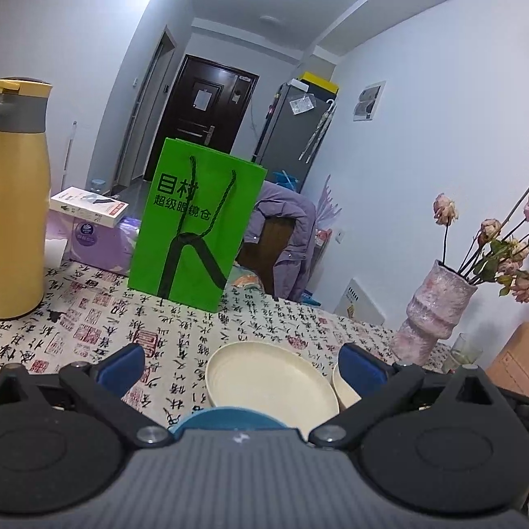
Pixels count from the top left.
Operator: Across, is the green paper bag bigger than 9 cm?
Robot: yes
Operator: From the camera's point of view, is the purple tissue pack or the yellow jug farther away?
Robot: purple tissue pack
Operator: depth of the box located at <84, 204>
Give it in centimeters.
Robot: 48.4
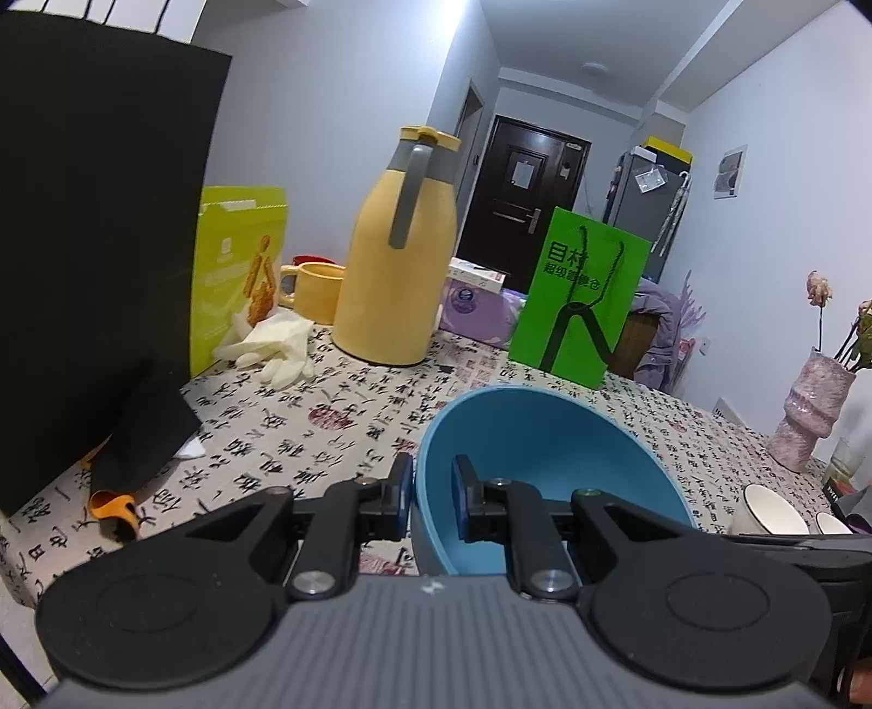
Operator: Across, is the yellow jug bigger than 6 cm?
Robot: yes
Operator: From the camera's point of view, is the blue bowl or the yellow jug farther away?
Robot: yellow jug
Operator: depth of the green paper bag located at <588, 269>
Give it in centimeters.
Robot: 63.5
